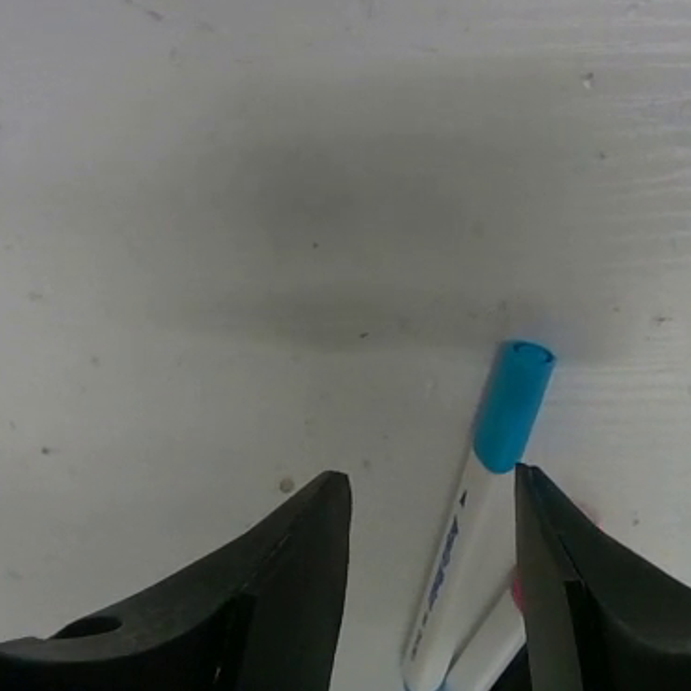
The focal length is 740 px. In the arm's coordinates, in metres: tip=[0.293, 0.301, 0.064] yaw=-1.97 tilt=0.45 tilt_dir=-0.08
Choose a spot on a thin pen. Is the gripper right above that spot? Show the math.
Thin pen: pixel (484, 469)
Where the gripper would land: (458, 404)
Gap right in the picture ≈ 0.007 m
Gap up in the picture ≈ -0.019 m
Picture right, in the arm's axes = (cos(yaw), sin(yaw)) = (cos(-1.97), sin(-1.97)) = (-0.389, -0.921)
Picture up, in the arm's axes = (-sin(yaw), cos(yaw)) = (0.921, -0.389)
Move = gap right × picture right + gap up × picture up = 0.007 × (-0.389, -0.921) + (-0.019) × (0.921, -0.389) = (-0.020, 0.001) m
Goal = tip + move = (0.293, 0.301) + (-0.020, 0.001) = (0.273, 0.302) m
Length of the move = √((-0.020)² + 0.001²) = 0.02002 m
Lined up (within 0.02 m)? 0.02002 ≥ 0.02, so no
